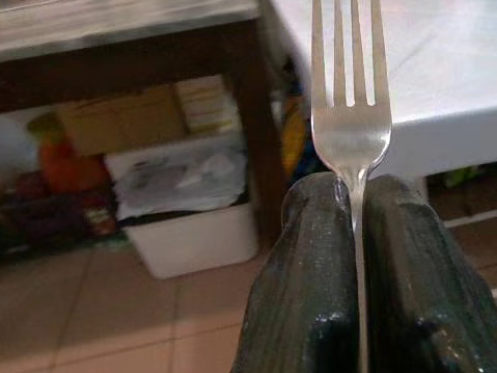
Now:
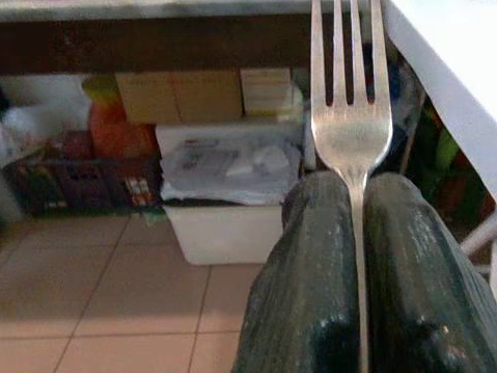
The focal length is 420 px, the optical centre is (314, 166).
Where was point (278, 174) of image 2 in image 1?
[226, 178]
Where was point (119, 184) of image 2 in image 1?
[78, 217]
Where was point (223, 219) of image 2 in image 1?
[181, 229]
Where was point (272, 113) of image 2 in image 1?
[213, 126]
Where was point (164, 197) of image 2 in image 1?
[121, 218]
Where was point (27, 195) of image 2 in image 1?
out of view
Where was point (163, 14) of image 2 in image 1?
[84, 44]
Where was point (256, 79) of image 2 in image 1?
[193, 96]
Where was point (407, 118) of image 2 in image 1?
hidden
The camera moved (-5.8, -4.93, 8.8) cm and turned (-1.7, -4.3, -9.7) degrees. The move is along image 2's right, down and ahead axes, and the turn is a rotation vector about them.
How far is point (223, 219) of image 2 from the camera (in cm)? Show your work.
Same point in image 1: (181, 229)
Lens distortion: small
With the camera's turn undone = (181, 229) rotated by (1.7, 4.3, 9.7) degrees = (208, 195)
Disparity in y = 195 - 219 = -24 px
Pixels from centre = 195 - 166 = 29 px
Depth = (focal length × move down - pixels from centre × move ahead) / disparity = (420 × (-4.93) - 29 × 8.8) / (-24) = (-2070.6 - 255.2) / (-24) = -2325.8 / (-24) = 96.9 cm
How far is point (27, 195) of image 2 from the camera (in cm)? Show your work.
Same point in image 1: out of view, so can't triangulate
Depth by eye ≈ 118.8 cm
